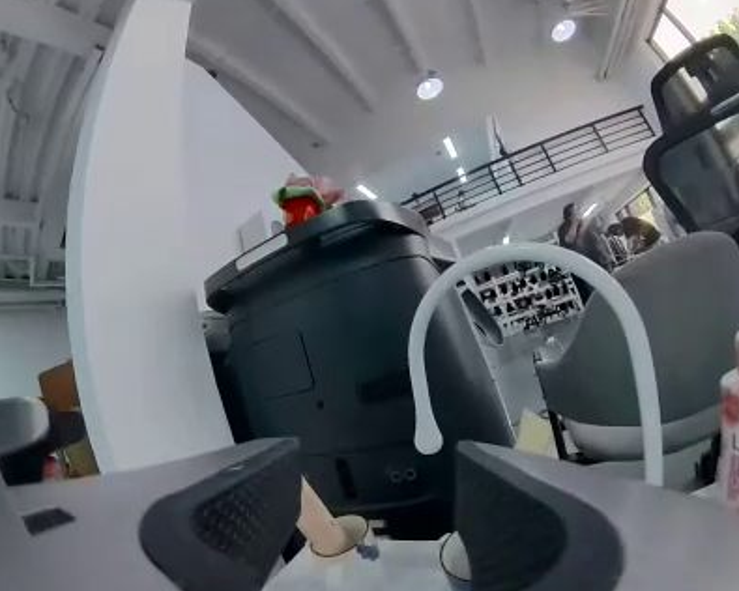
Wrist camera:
farther of the spot at pixel (584, 156) and the spot at pixel (188, 330) ... the spot at pixel (584, 156)
farther of the spot at pixel (635, 348) and the spot at pixel (444, 223) ... the spot at pixel (444, 223)
farther of the spot at pixel (573, 159) and the spot at pixel (406, 129) ... the spot at pixel (406, 129)
the spot at pixel (549, 281) z distance from camera ... 16.4 feet
straight-line distance the spot at pixel (549, 281) to the spot at pixel (444, 223) ... 8.1 feet
